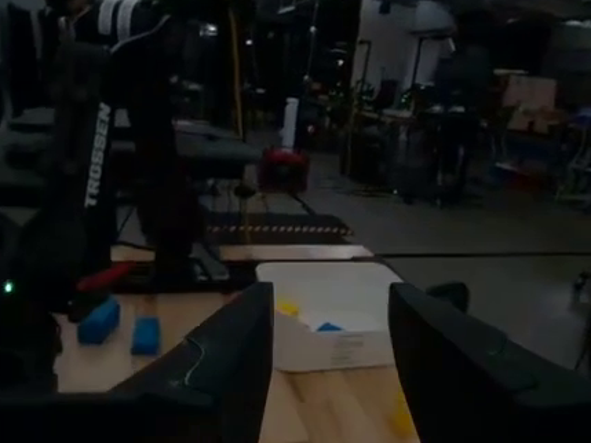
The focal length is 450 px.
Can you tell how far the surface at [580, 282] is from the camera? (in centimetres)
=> approx. 311.1 cm
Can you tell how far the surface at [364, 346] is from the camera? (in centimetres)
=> approx. 53.1 cm
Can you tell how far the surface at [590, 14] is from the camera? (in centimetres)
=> approx. 520.1 cm
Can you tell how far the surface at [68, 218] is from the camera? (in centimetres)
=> approx. 36.7 cm
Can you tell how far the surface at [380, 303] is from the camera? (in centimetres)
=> approx. 65.2 cm
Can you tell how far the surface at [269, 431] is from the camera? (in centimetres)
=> approx. 42.9 cm
